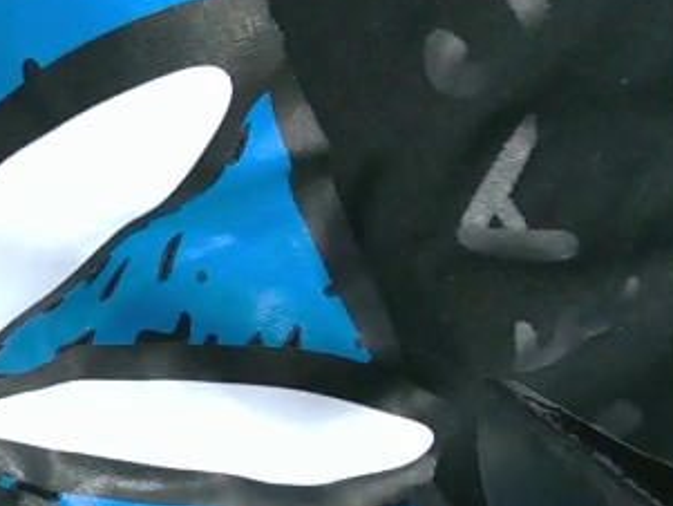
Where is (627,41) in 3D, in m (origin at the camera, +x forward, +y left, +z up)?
(0.159, -0.049, 0.036)

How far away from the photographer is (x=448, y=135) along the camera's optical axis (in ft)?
0.508

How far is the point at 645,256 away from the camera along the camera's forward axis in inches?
6.75

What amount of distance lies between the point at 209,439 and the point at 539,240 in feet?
0.229

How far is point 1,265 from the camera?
0.123 m

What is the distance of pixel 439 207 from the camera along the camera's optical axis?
159mm

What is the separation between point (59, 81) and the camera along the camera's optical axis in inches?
4.46

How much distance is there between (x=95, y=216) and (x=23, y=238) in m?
0.011

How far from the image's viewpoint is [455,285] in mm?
162

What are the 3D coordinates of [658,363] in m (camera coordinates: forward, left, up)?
(0.182, -0.063, -0.022)

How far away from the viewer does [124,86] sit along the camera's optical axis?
116 mm

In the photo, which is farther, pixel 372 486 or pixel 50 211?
pixel 372 486

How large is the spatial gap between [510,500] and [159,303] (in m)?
0.062

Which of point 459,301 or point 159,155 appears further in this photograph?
point 459,301

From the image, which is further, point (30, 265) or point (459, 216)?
point (459, 216)

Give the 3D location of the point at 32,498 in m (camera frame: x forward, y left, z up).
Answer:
(0.144, 0.053, -0.042)

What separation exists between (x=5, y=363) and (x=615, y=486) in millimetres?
90

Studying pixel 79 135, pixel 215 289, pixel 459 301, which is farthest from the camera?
pixel 459 301

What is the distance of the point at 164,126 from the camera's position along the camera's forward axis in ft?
0.399

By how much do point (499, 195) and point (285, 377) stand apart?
0.050 metres

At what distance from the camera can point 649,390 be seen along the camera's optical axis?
18.2 centimetres

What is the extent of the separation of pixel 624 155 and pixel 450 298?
40 millimetres

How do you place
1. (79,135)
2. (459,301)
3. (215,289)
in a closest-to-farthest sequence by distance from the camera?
(79,135) < (215,289) < (459,301)
